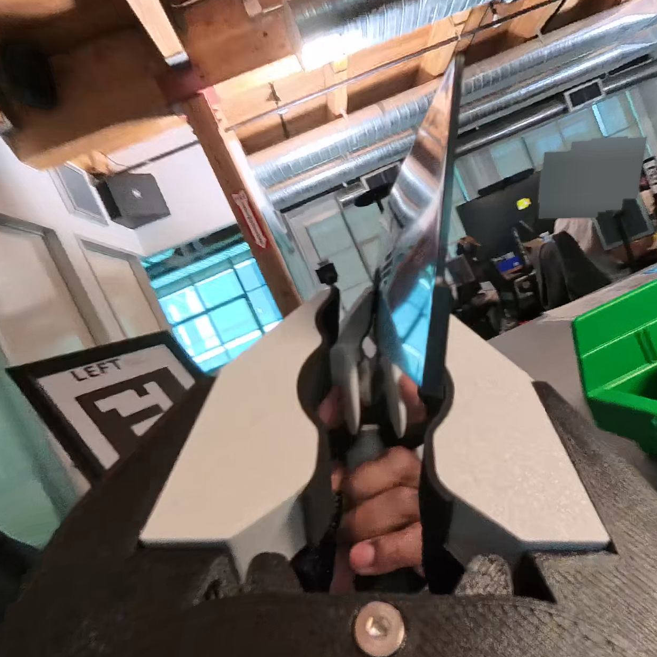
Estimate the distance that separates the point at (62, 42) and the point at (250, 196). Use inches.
around 58.9in
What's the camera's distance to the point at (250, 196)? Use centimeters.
around 324.3cm
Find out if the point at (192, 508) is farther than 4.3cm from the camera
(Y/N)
Y
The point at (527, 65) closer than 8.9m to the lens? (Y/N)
Y
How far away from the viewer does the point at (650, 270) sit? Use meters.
around 0.797m
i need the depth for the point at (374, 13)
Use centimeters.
around 256.7cm
